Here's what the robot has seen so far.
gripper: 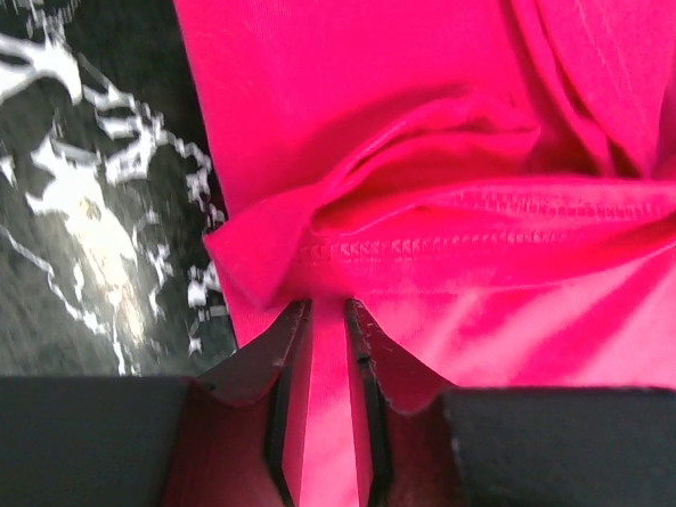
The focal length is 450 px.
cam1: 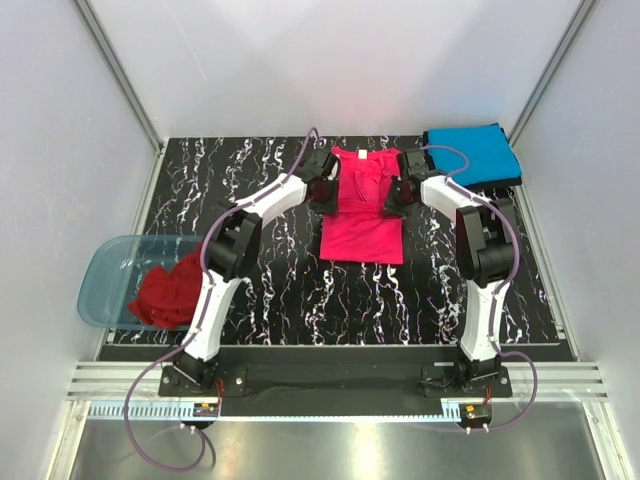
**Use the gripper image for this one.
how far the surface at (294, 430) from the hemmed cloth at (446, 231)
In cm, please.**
7.7 cm

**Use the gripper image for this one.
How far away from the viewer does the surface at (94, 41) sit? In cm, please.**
11.6 cm

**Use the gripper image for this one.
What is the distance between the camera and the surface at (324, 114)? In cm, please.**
12.6 cm

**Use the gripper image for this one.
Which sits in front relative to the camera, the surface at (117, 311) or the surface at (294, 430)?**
the surface at (294, 430)

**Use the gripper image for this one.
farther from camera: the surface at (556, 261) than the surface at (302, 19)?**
yes

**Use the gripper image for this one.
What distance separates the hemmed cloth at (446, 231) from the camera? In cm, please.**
13.6 cm

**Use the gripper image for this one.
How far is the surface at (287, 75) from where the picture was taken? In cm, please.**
12.1 cm

